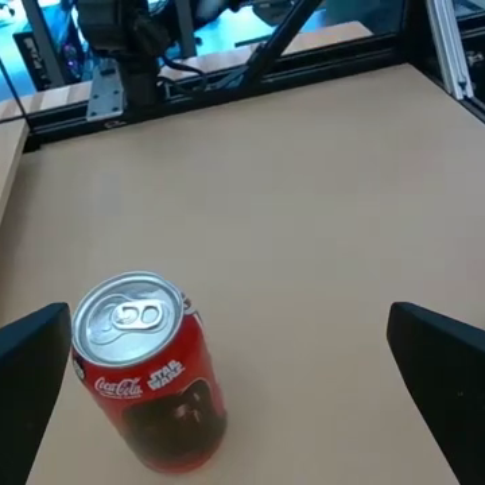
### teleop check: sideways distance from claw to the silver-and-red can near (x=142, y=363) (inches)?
Left: 1.2 in

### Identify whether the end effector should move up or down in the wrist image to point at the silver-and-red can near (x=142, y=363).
Down

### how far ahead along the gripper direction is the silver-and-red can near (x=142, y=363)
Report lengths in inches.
2.6 in

